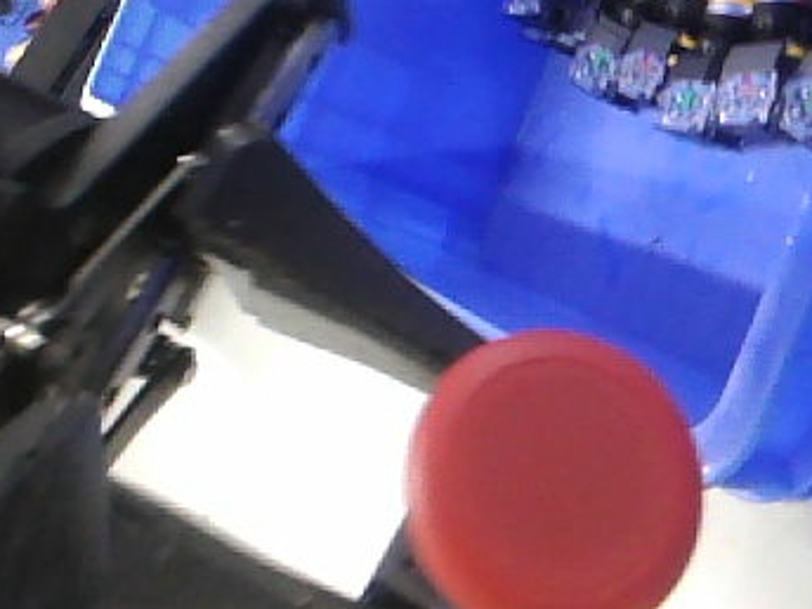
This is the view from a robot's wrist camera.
**Question:** Current distance from fingertips to the red button @ (551, 461) (millimetres)? Tell me briefly.
**Answer:** Straight-line range from the fingertips to the red button @ (551, 461): 30mm.

